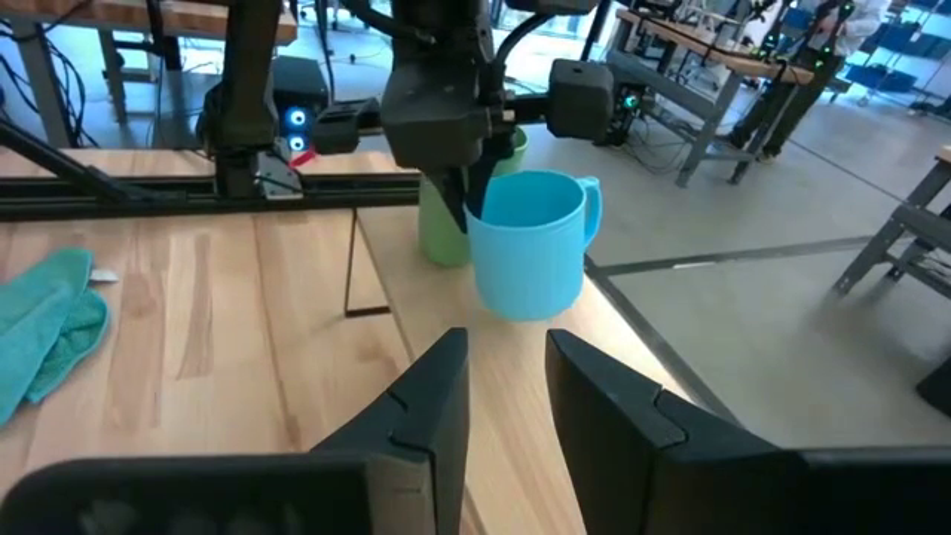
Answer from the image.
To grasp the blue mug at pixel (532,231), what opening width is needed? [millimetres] around 83 millimetres
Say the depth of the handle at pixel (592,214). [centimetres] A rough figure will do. around 36 centimetres
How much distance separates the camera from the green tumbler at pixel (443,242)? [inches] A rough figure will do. around 17 inches
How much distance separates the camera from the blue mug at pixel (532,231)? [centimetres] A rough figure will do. around 31 centimetres
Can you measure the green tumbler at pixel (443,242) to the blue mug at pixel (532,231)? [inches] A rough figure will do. around 5 inches
